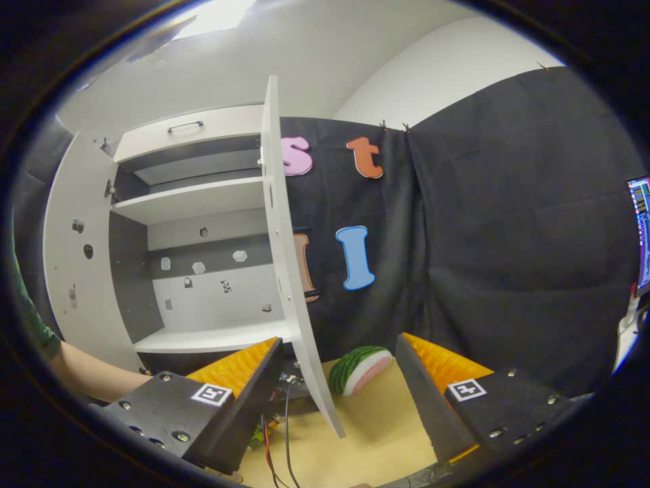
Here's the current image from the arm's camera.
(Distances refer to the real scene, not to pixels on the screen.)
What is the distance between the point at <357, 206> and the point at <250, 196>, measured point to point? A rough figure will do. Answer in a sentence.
The estimated distance from the point at <250, 196> to the point at <357, 206> is 515 mm.
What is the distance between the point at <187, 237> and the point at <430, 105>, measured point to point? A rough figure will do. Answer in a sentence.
The estimated distance from the point at <430, 105> to the point at <187, 237> is 1504 mm.
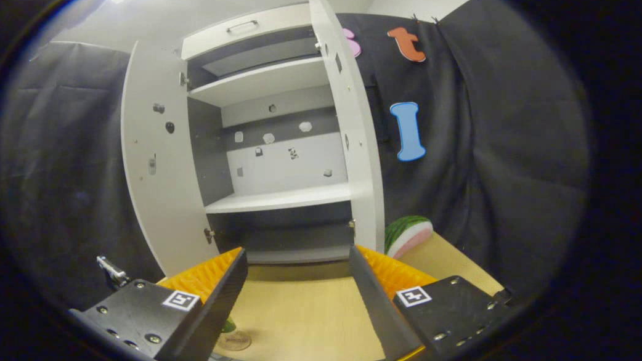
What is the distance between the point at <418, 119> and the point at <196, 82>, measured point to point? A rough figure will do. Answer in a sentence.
The estimated distance from the point at <196, 82> to the point at <418, 119> is 989 mm.
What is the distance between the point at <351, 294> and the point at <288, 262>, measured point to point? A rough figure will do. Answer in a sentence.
The estimated distance from the point at <288, 262> to the point at <351, 294> is 255 mm.
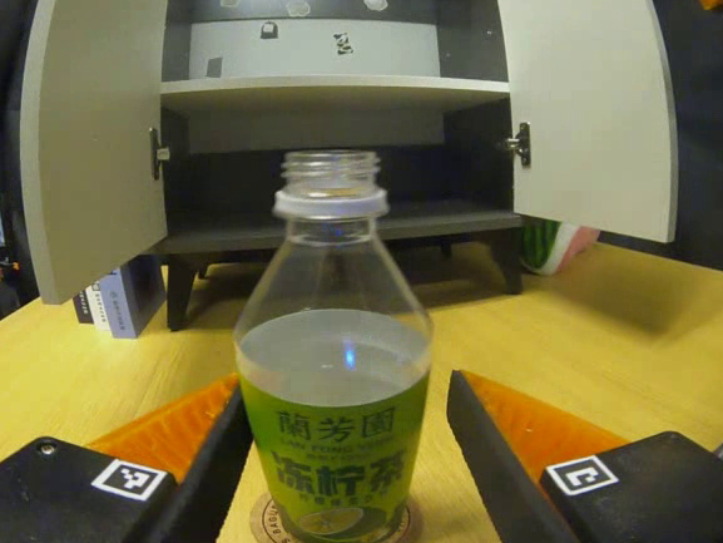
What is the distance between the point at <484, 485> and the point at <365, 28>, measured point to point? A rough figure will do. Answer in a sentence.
The estimated distance from the point at <365, 28> to the point at <484, 485> is 793 mm.
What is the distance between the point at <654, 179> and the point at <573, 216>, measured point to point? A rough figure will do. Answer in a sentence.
The estimated distance from the point at <573, 216> to the point at <654, 179> is 125 mm.
